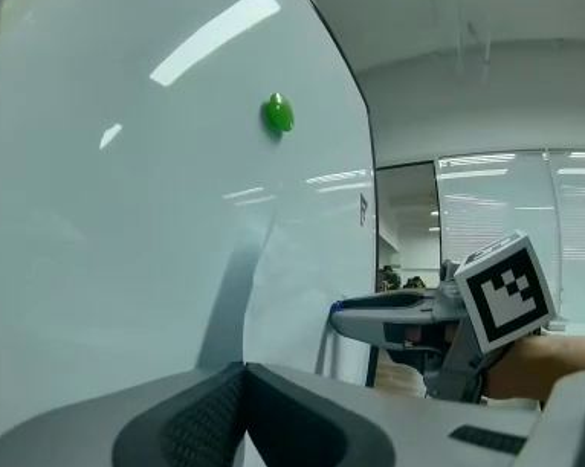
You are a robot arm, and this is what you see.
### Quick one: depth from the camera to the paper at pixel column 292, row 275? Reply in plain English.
The camera is 17.6 centimeters from the paper at pixel column 292, row 275.

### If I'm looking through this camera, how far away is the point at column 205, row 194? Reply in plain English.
I'd say 10.4 centimeters.

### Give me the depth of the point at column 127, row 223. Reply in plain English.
Close to 7.0 centimeters.

